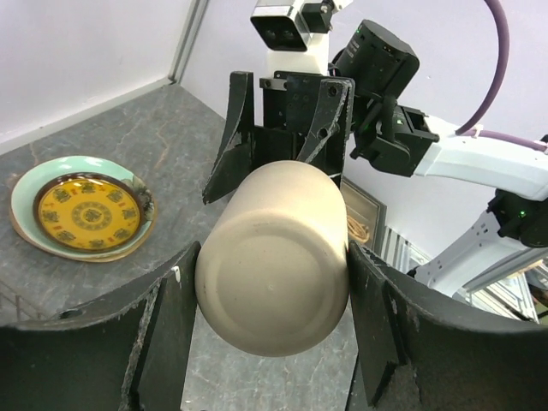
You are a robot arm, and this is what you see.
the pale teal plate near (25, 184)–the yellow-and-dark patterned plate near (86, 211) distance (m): 0.09
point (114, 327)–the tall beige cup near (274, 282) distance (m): 0.07
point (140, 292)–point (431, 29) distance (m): 0.76
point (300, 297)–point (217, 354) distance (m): 0.44
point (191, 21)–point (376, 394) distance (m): 0.91
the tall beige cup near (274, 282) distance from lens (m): 0.13
